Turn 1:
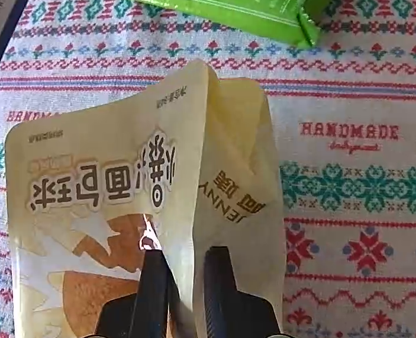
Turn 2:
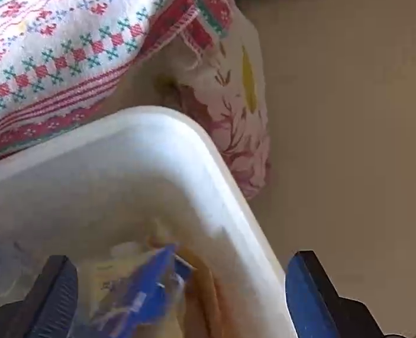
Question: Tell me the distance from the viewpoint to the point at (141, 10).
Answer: 9.2 inches

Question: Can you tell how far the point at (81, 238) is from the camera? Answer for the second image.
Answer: 14.9 inches

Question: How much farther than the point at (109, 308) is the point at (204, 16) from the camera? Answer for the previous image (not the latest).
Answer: 4.7 inches

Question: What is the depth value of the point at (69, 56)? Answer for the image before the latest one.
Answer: 8.5 inches

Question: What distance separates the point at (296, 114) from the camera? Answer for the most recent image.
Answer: 23.8 inches

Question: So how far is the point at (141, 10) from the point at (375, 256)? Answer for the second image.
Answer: 18.0 inches

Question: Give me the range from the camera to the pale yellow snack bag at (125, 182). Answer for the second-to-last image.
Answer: 4.2 inches

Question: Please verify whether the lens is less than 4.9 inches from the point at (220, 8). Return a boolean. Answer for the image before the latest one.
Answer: false

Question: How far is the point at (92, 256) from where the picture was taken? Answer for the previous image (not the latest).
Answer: 4.2 inches

